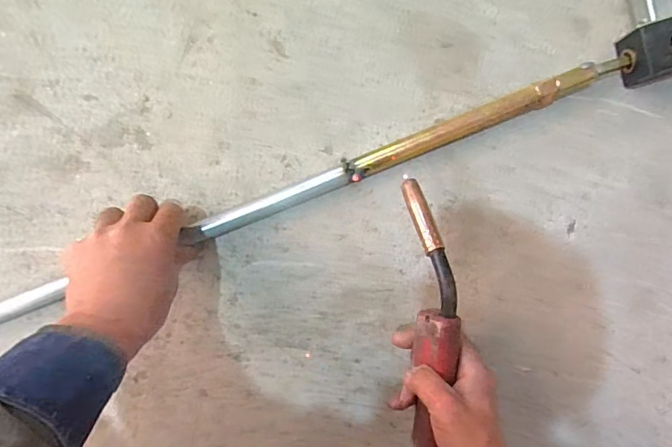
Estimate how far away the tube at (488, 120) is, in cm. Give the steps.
Edge pixels: (346, 172), (630, 59)
Actual size ≈ 30.2 cm
Size in pixels = √((630 − 346)² + (172 − 59)²) = 306 px
Focal length ≈ 460 px
Depth = focal length × actual size ÷ size in pixels = 460 × 30.2 ÷ 306 = 45.4 cm
